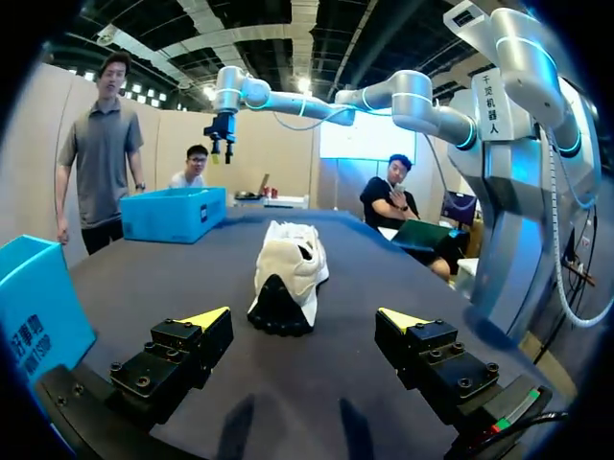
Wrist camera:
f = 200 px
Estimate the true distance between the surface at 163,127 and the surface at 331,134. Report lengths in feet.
6.9
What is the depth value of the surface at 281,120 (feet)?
7.5
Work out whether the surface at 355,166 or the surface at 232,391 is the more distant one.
surface at 355,166
